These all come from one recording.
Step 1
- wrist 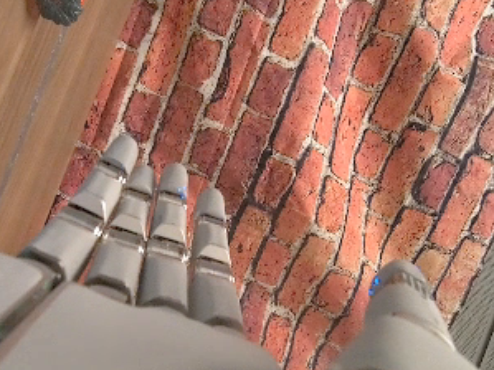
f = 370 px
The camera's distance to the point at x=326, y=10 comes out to 743 millimetres.
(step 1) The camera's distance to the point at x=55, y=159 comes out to 537 millimetres.
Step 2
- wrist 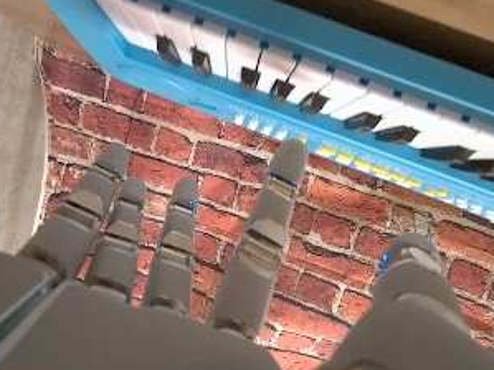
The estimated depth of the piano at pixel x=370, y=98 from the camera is 182 millimetres.
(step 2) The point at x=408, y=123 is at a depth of 198 millimetres.
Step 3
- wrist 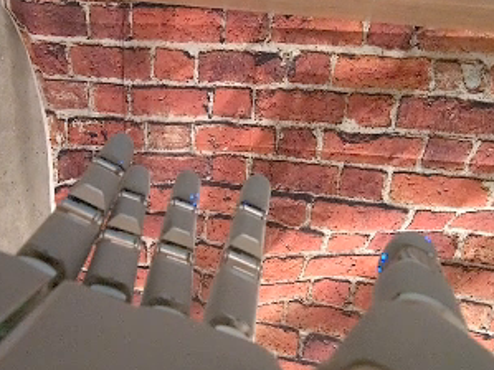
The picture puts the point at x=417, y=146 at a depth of 804 millimetres.
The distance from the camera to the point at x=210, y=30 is 788 millimetres.
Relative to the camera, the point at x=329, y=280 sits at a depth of 910 millimetres.
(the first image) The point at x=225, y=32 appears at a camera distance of 704 millimetres.
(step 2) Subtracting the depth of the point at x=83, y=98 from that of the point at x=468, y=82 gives -675 millimetres.
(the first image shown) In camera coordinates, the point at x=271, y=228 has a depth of 752 millimetres.
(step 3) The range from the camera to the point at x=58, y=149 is 818 millimetres.
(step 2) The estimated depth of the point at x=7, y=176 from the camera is 740 millimetres.
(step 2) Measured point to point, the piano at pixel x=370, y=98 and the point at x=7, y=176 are 802 millimetres apart.
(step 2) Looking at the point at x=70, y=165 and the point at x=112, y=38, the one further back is the point at x=70, y=165.
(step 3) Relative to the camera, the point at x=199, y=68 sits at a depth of 802 millimetres.
